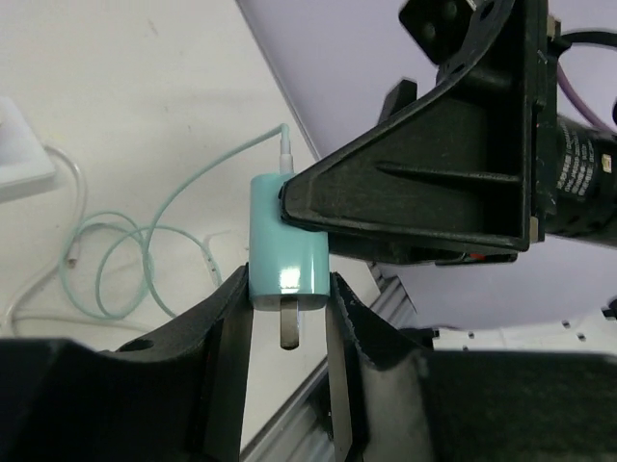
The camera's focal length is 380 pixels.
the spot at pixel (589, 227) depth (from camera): 17.4 centimeters
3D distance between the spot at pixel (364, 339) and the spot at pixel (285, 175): 6.9 centimeters
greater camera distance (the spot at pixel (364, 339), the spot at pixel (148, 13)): The spot at pixel (148, 13)
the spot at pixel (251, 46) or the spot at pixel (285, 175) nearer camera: The spot at pixel (285, 175)
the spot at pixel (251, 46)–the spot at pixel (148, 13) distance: 21.5 centimeters
